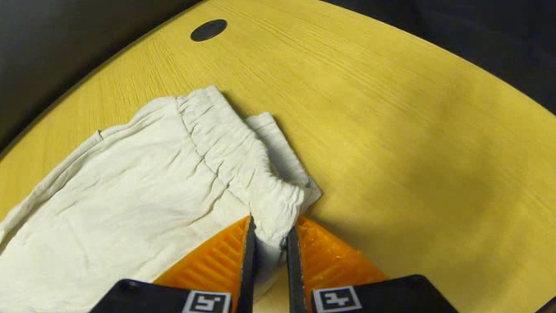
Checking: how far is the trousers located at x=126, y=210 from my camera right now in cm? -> 16.9 centimeters
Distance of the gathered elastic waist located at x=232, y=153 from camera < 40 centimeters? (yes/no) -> yes
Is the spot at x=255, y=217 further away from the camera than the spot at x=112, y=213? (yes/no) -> no
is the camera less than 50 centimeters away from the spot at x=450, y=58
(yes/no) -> yes
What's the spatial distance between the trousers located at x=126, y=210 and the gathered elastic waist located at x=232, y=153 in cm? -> 9.6 centimeters
